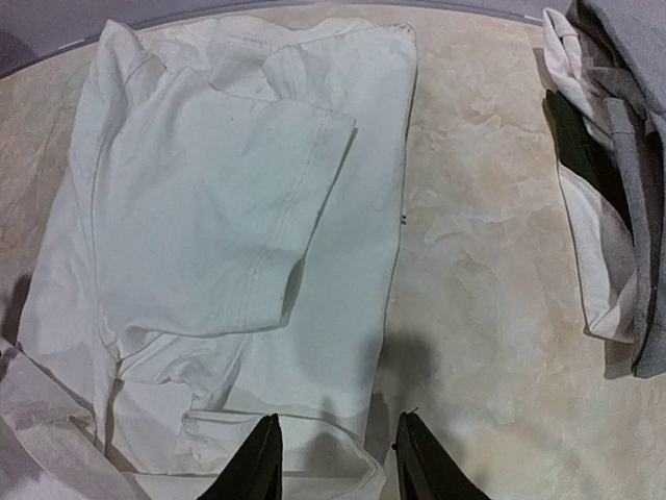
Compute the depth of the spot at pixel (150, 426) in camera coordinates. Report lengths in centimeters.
17.2 cm
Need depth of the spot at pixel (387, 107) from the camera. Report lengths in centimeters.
20.0 cm
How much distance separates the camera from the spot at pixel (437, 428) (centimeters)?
17.1 cm
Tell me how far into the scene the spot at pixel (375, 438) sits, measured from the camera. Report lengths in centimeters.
17.1 cm
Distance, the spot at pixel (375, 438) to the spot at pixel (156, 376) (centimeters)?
12.7 cm
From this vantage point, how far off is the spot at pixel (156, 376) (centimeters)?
17.6 cm
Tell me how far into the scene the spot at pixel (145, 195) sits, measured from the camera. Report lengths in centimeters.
19.8 cm
